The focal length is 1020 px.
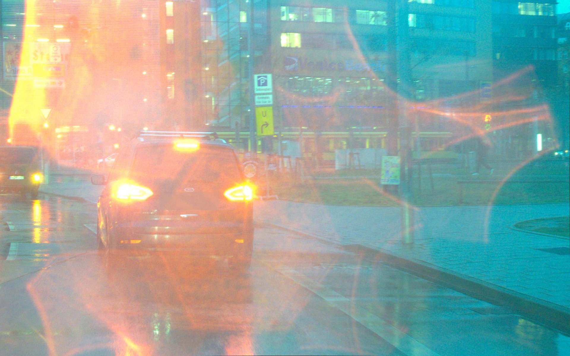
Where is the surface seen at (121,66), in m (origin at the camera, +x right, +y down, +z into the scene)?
(-8.44, -5.58, 53.08)

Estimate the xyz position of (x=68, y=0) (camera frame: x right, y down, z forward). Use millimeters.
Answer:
(-10994, -8868, 52196)

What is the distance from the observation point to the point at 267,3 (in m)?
30.4

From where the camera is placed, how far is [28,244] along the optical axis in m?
52.3

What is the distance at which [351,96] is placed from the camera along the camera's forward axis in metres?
30.7

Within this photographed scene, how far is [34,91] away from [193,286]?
42481 millimetres

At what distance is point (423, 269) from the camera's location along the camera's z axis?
13.5 meters

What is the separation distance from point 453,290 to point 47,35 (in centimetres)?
4356

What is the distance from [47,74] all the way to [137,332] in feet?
139

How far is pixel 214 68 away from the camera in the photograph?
30.6 m

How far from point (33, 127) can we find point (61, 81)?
8.88 ft

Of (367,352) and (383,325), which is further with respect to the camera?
(383,325)

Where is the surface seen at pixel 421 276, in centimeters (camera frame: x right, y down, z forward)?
(180, 132, 1324)

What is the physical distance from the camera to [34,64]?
5219 centimetres

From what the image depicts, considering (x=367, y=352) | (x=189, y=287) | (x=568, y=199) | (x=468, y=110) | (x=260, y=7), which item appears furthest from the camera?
(x=468, y=110)

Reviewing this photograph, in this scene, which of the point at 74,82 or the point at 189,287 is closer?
the point at 189,287

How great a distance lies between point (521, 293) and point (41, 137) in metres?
44.4

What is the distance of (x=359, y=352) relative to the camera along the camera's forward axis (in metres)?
8.12

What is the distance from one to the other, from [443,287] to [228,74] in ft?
63.0

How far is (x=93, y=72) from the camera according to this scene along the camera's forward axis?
52.9 metres

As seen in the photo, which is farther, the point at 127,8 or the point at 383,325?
the point at 127,8

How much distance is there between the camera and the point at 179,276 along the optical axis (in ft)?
39.1

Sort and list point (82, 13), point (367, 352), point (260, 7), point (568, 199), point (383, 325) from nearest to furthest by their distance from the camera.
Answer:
point (367, 352) → point (383, 325) → point (568, 199) → point (260, 7) → point (82, 13)
